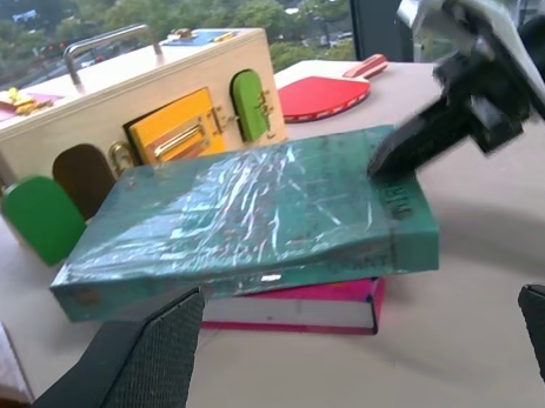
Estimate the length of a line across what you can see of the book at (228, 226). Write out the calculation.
Physical span: about 22.5 cm
Edge pixels: (72, 252), (423, 195)
Apparent span = sqrt((423 - 72)^2 + (252 - 195)^2) = 356 px
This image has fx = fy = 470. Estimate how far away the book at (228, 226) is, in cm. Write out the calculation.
Depth = focal length * physical span / apparent span = 470 * 22.5 / 356 = 29.7 cm
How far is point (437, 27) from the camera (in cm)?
25.0
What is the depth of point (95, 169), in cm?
37.7
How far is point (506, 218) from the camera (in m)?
0.349
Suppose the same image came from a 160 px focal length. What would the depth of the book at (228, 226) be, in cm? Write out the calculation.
Depth = focal length * physical span / apparent span = 160 * 22.5 / 356 = 10.1 cm
